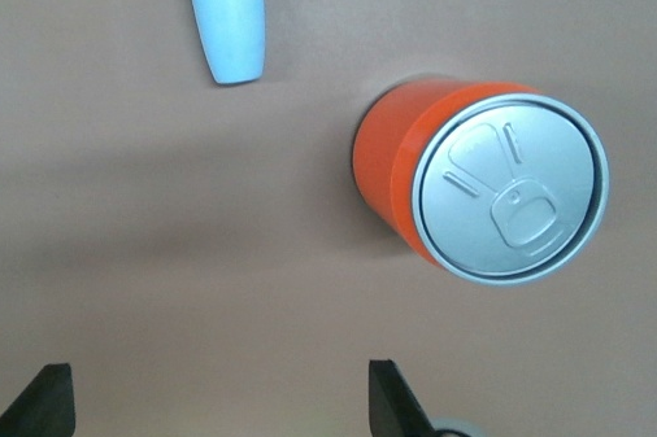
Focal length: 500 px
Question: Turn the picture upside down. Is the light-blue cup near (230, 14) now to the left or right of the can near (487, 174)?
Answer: right

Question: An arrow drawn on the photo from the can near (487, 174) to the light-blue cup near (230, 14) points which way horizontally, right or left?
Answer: left

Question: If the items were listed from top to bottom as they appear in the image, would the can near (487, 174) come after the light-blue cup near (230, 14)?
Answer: yes

